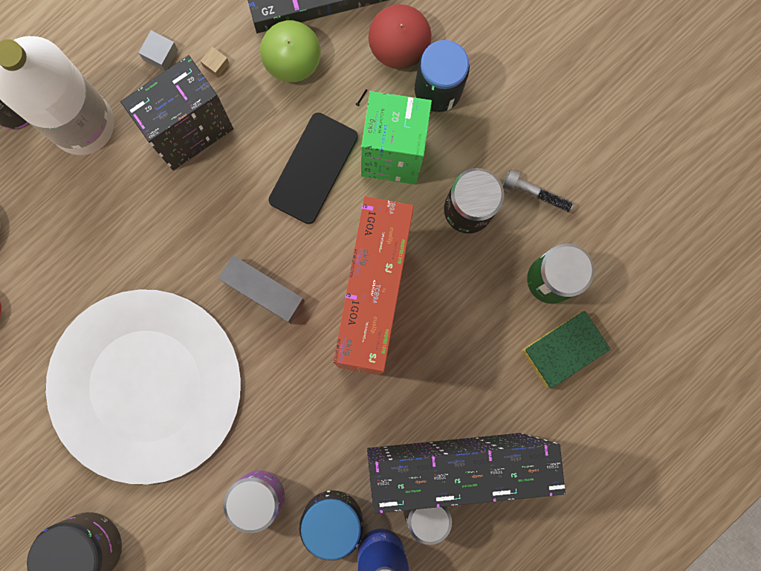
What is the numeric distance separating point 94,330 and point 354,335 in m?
0.454

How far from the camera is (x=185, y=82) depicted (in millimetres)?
1310

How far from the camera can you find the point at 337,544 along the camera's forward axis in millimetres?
1337

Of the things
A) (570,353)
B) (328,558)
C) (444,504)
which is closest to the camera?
(444,504)

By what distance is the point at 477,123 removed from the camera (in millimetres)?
1490

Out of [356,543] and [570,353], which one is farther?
[570,353]

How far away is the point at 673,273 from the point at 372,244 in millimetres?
511

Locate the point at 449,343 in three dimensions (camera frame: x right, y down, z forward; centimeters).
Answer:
(9.1, 7.8, 146.1)

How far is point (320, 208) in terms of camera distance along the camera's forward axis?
1.468 meters

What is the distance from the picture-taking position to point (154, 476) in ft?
4.671

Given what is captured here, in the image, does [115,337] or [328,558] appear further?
[115,337]

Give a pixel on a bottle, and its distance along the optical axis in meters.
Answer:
(53, 95), 1.238 meters

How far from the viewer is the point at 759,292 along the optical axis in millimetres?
1476

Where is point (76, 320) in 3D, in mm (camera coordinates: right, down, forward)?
(-399, 46, 1440)

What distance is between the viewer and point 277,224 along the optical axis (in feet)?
4.827

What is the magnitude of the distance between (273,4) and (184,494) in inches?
25.83

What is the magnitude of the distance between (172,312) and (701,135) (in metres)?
0.751

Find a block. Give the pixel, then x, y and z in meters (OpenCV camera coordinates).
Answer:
[158, 50], at (-0.294, -0.310, 1.455)

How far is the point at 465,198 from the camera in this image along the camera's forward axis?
1356 mm
